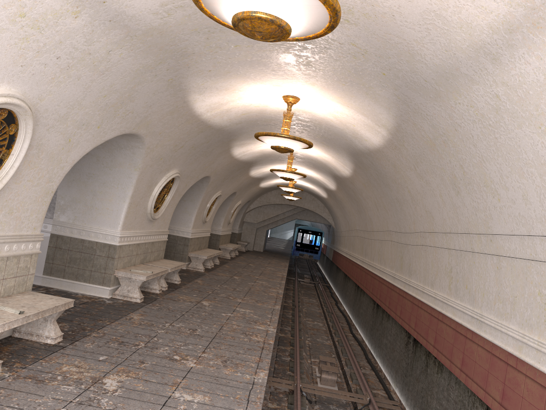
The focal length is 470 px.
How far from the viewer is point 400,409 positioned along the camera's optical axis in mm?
8232

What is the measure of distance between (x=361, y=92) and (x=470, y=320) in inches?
131

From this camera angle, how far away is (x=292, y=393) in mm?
8325

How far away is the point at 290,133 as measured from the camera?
11101 mm

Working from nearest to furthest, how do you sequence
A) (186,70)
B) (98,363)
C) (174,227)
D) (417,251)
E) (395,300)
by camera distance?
(98,363) < (186,70) < (417,251) < (395,300) < (174,227)

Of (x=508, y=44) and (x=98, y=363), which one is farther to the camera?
(x=98, y=363)

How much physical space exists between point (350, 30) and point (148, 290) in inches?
280

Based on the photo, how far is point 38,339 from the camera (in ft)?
18.5

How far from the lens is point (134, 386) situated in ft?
15.7

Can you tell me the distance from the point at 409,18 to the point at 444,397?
5.30m

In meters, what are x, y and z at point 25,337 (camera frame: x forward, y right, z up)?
(5.64, -2.95, -1.57)

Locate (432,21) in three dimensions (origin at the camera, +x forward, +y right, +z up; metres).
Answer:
(3.92, 1.32, 1.52)

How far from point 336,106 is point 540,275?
168 inches

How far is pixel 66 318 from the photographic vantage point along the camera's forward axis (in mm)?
6827

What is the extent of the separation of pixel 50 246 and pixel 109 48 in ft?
17.0

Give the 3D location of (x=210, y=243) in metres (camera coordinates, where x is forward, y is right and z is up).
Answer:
(20.66, -2.71, -1.67)

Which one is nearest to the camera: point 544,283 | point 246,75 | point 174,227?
point 544,283

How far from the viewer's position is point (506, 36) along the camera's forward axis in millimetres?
3405

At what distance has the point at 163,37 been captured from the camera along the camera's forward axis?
5127mm

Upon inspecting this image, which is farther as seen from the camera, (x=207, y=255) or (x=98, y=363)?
(x=207, y=255)

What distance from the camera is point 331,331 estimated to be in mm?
14330

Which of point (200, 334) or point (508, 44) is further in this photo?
point (200, 334)

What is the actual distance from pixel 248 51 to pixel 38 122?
2609mm
